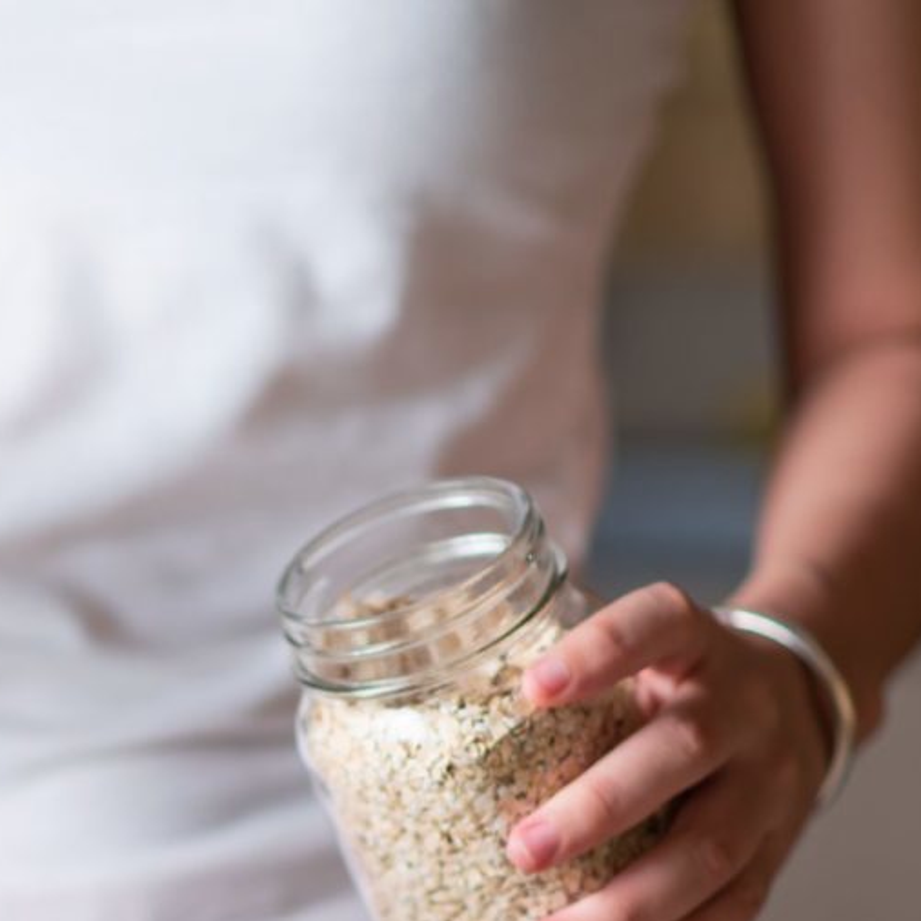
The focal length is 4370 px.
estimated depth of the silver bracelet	114.5 cm.
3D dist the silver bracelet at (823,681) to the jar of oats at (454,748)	15.8 cm.
